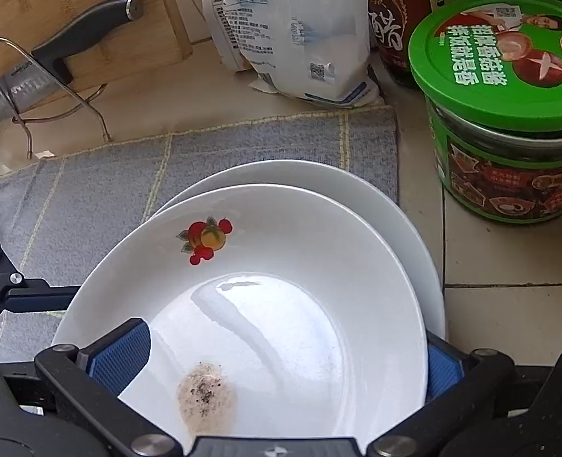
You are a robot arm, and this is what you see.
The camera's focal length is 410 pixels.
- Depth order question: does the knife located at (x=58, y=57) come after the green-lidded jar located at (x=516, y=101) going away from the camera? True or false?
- True
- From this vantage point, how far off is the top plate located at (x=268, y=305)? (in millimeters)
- Depth: 171 millimeters.
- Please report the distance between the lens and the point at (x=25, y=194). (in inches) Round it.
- 15 inches or so.
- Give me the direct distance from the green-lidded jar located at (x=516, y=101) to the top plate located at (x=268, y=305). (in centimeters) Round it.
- Around 13 centimeters.
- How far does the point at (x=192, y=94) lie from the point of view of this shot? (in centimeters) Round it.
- 35 centimeters or so.
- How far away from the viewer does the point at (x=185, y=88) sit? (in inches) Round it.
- 14 inches.
